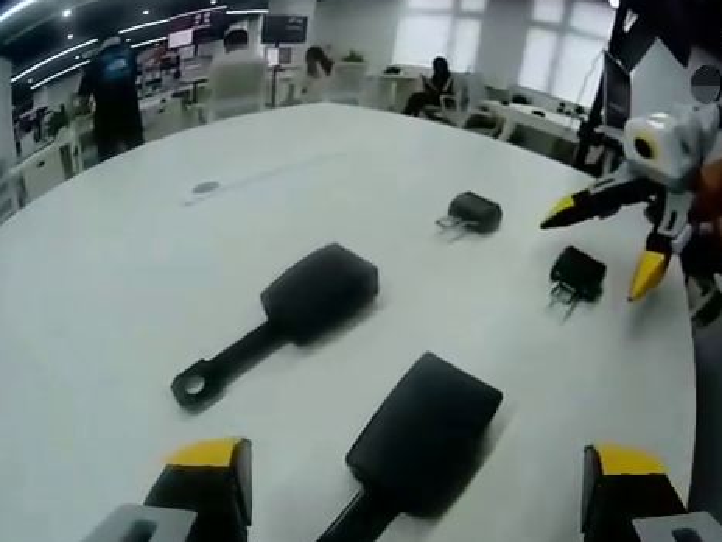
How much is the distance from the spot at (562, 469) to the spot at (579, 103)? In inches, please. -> Looks like 205.6 inches.
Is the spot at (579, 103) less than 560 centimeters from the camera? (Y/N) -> Y
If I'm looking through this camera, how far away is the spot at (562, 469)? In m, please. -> Close to 0.133 meters.
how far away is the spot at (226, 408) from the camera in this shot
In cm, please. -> Looks like 16.7 centimeters.
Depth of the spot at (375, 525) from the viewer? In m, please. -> Approximately 0.116 meters.
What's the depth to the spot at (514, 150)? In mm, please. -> Maybe 737 millimeters.
